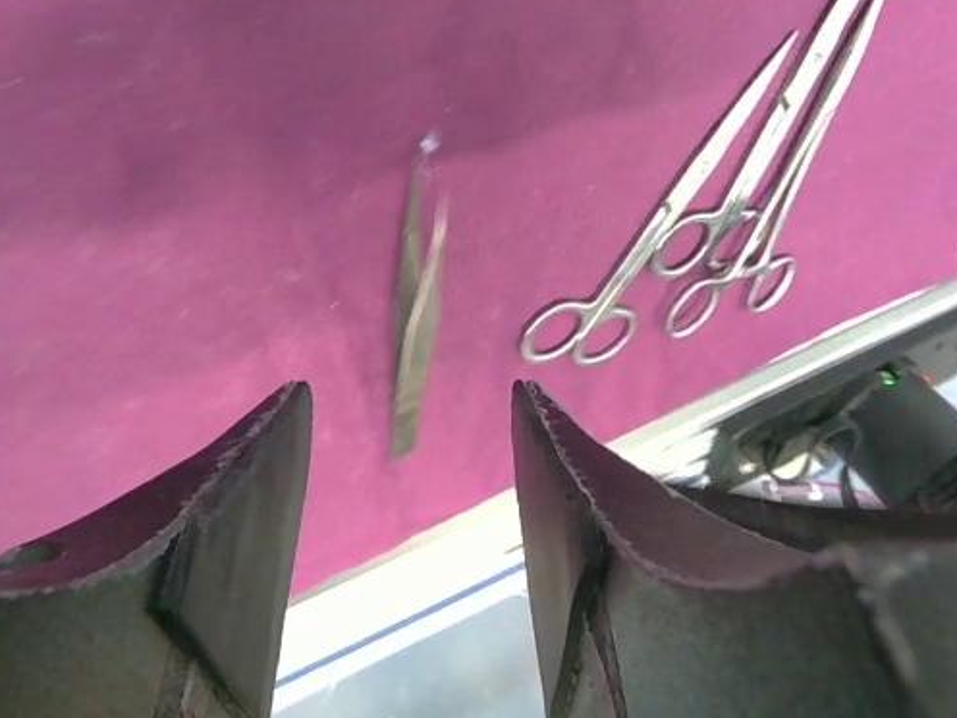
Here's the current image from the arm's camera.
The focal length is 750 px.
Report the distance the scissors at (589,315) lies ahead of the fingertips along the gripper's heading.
0.088m
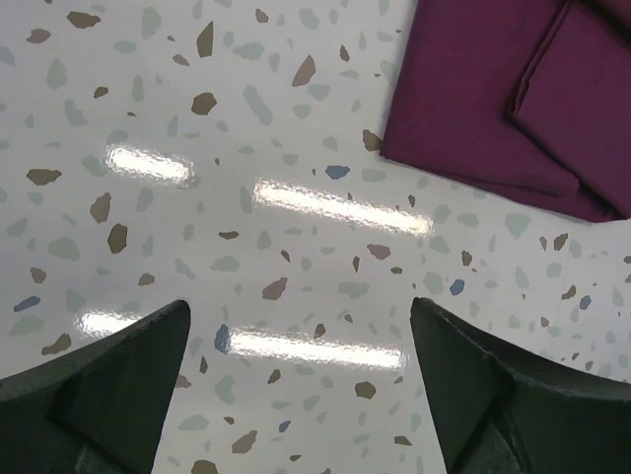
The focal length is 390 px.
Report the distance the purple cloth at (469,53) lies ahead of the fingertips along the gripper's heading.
0.235m
